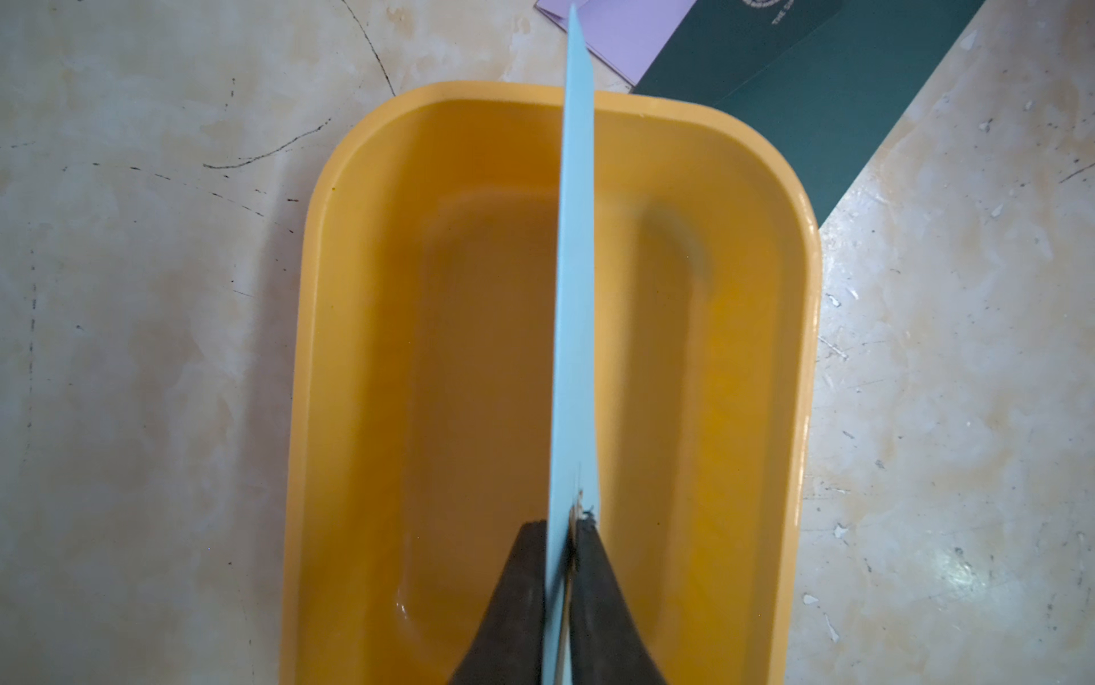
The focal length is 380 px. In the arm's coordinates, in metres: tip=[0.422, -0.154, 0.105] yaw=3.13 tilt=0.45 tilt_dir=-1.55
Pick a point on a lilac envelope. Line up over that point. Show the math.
Lilac envelope: at (629, 27)
Going straight down, the gripper lands at: (551, 545)
Offset right in the picture ≈ 0.037 m
Offset up in the picture ≈ 0.184 m
Picture right, in the arm's axes = (cos(yaw), sin(yaw)) = (cos(3.13), sin(3.13)) = (-1.000, 0.012)
Picture up, in the arm's axes = (-sin(yaw), cos(yaw)) = (-0.012, -1.000)
Move = offset right × picture right + offset up × picture up = 0.037 × (-1.000, 0.012) + 0.184 × (-0.012, -1.000) = (-0.039, -0.184) m
Goal = tip + move = (0.422, -0.154) + (-0.039, -0.184) = (0.383, -0.338) m
Length of the move = √((-0.039)² + (-0.184)²) = 0.188 m
Lined up already (within 0.02 m)? 0.188 ≥ 0.02, so no
